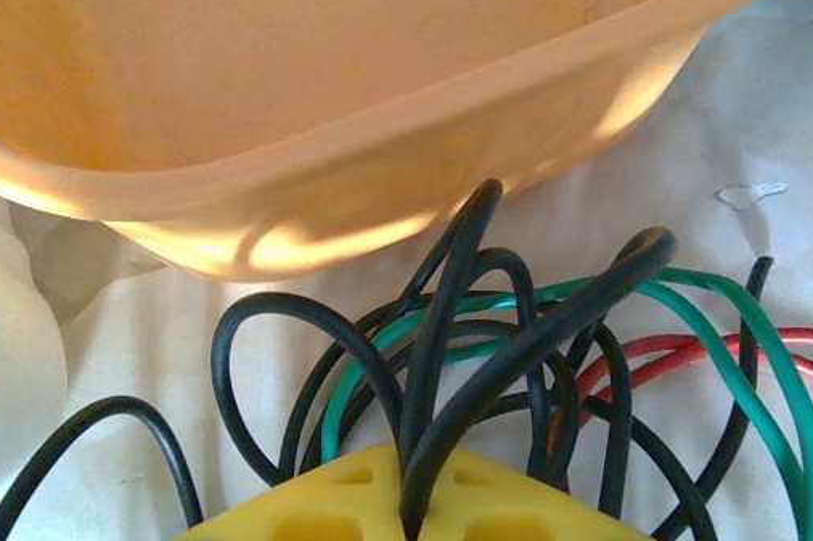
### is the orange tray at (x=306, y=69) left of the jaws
yes

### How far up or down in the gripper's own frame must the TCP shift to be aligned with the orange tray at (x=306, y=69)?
up 4cm

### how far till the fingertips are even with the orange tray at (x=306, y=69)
10cm

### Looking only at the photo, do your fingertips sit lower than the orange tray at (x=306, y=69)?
yes

